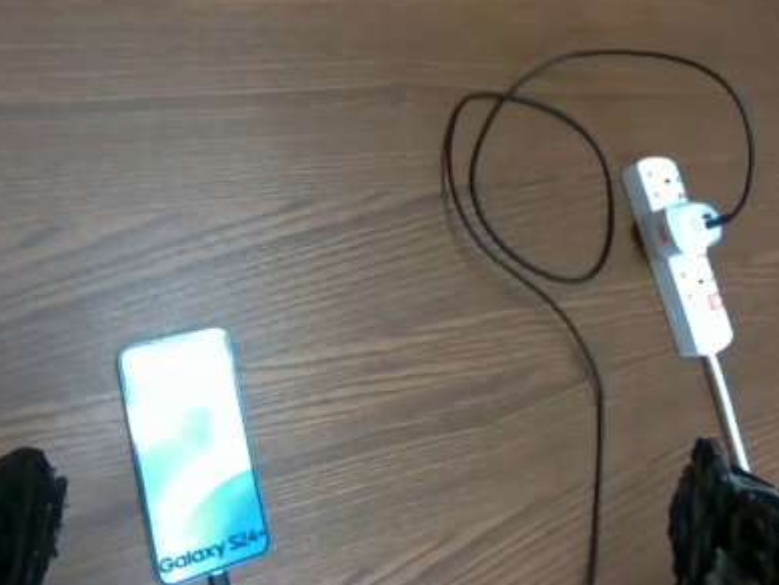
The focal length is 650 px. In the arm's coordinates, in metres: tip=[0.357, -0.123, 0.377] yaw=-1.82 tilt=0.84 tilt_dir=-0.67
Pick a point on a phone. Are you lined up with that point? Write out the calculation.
Phone: pixel (185, 421)
Where the gripper would land if lowered straight down: (125, 455)
Gap right in the picture ≈ 0.036 m
Gap up in the picture ≈ 0.022 m
Picture right, in the arm's axes = (cos(yaw), sin(yaw)) = (cos(-1.82), sin(-1.82)) = (-0.247, -0.969)
Picture up, in the arm's axes = (-sin(yaw), cos(yaw)) = (0.969, -0.247)
Move = gap right × picture right + gap up × picture up = 0.036 × (-0.247, -0.969) + 0.022 × (0.969, -0.247) = (0.012, -0.040) m
Target = tip + move = (0.357, -0.123) + (0.012, -0.040) = (0.369, -0.163) m
Distance to move = √(0.012² + (-0.040)²) = 0.042 m
Lined up (within 0.02 m)? 0.042 ≥ 0.02, so no
